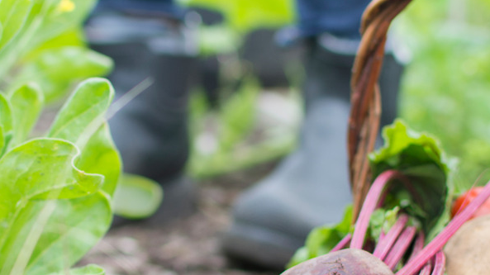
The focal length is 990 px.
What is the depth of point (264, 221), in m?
0.972
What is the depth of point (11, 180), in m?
0.601
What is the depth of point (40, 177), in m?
0.598
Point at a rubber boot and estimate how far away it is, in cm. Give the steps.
Location: (308, 163)
Edge pixels: (255, 263), (353, 44)
Size in the image = sqrt((353 - 255)^2 + (263 - 44)^2) = 240 px
Real size ≈ 24.0 cm
Depth = focal length * real size / size in the image = 990 * 24.0 / 240 = 99.0 cm
